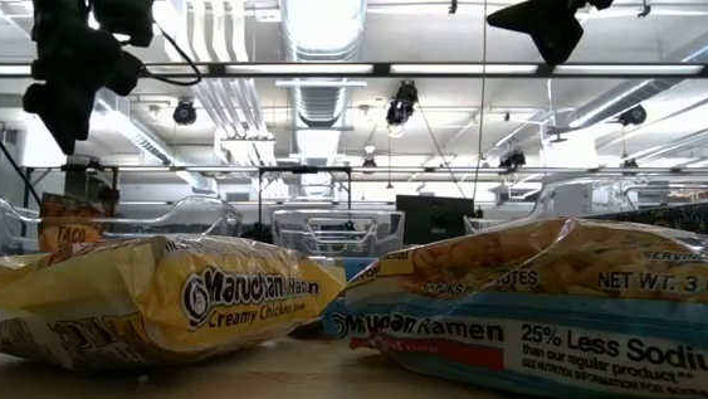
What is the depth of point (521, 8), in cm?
41.4
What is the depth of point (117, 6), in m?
0.503
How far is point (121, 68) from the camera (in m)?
0.506
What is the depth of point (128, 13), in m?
0.512
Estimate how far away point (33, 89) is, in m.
0.510
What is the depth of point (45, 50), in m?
0.451
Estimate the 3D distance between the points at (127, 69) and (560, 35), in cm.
48.8
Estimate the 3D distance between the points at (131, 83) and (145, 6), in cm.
9.7
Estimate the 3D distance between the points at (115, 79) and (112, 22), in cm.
6.9
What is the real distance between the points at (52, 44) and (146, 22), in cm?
14.9
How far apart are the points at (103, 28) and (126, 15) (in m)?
0.039
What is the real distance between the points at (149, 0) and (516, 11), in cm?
43.1
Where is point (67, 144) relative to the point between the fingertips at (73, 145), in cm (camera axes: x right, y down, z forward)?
-1.9, -0.5, 2.0
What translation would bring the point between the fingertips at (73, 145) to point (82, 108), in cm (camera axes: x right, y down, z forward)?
2.3, -3.6, -2.3
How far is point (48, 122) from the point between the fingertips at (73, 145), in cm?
4.9
